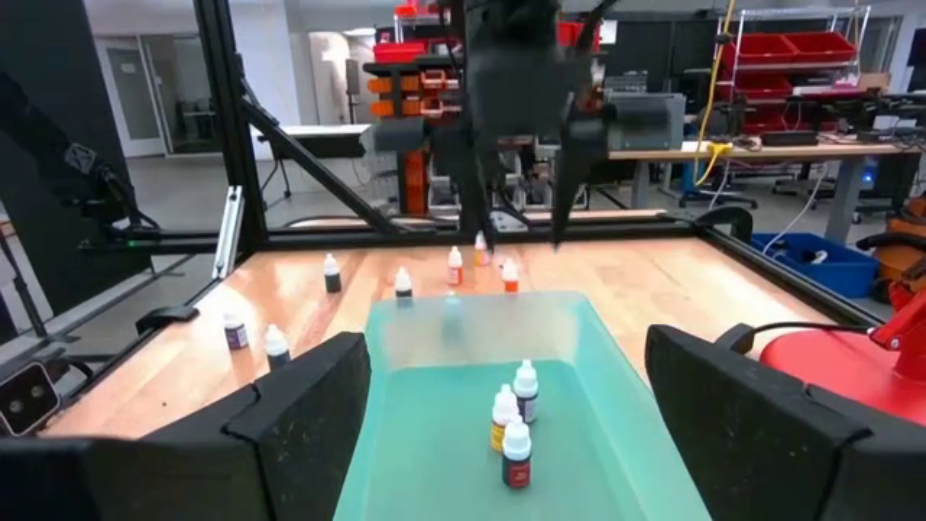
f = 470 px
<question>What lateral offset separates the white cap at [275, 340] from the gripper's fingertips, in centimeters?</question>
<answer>left 17.5</answer>
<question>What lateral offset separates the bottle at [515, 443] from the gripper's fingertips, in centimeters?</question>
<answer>right 2.0</answer>
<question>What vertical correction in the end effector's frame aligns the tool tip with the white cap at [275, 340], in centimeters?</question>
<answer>down 14.9</answer>
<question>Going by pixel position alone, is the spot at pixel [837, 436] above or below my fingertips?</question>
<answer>below</answer>
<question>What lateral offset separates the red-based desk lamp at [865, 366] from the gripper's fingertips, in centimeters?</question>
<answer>right 29.3</answer>
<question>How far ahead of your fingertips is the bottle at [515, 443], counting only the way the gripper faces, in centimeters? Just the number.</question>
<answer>13.2</answer>
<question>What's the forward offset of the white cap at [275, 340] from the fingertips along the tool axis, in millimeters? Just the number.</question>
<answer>257</answer>
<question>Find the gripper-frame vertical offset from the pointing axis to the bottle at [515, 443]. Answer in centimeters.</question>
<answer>down 14.8</answer>
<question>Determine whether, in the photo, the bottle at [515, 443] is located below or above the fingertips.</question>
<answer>below</answer>
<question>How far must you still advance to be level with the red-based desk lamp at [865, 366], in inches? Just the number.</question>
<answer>8.1</answer>
